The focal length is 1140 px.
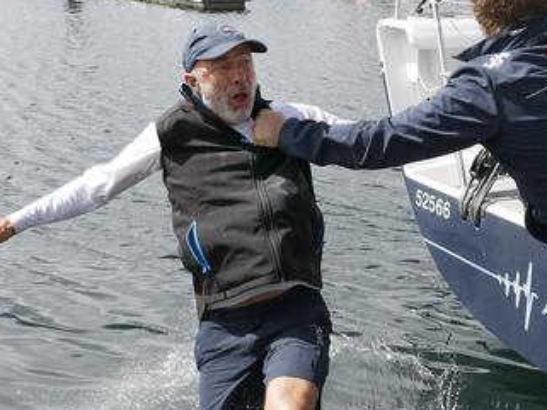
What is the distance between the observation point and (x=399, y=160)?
4151 millimetres

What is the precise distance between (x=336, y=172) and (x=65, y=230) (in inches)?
133

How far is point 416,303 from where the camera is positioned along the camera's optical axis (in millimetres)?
8429

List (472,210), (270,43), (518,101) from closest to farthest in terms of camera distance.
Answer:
1. (518,101)
2. (472,210)
3. (270,43)

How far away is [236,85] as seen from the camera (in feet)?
14.8

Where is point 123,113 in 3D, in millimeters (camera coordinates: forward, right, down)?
(16563, -2163, -1330)

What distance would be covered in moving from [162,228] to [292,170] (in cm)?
591

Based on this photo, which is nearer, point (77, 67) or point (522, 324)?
point (522, 324)

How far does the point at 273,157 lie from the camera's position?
456cm

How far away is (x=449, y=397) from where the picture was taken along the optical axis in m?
6.68

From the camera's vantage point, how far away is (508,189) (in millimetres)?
6494

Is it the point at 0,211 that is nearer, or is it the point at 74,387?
the point at 74,387

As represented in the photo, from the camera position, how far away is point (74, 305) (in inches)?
329

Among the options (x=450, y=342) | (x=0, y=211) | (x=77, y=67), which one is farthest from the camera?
(x=77, y=67)

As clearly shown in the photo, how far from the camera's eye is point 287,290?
4544mm

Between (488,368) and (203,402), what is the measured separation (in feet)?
9.43

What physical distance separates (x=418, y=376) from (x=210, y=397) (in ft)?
8.40

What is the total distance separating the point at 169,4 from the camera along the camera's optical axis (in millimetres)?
34585

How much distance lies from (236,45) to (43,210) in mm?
1130

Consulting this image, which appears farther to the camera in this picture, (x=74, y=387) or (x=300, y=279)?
(x=74, y=387)

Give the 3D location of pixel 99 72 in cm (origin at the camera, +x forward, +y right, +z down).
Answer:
(2061, -312, -239)

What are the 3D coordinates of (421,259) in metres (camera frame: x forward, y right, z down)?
(9.52, 1.25, 0.46)

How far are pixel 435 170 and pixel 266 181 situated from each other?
2.86 m
